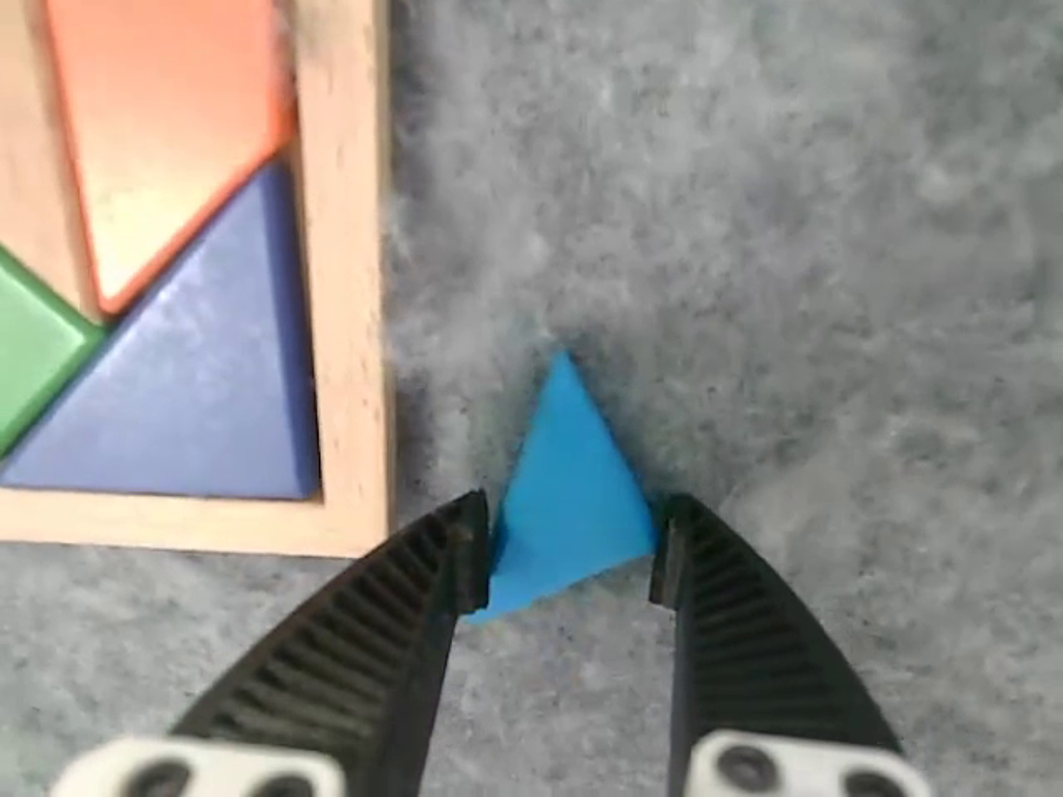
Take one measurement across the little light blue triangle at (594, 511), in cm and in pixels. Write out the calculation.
Actual span ~ 2.5 cm
Opposite edges: (509, 485), (655, 531)
Span in the image = sqrt((655 - 509)**2 + (531 - 485)**2) = 153 px
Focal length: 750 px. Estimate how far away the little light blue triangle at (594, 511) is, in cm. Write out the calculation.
Depth = focal length * actual span / span in the image = 750 * 2.5 / 153 = 12.3 cm
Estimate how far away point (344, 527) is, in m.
0.12
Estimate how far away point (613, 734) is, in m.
0.15
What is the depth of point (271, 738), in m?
0.08
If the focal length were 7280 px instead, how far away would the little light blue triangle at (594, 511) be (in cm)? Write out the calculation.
Depth = focal length * actual span / span in the image = 7280 * 2.5 / 153 = 119.0 cm
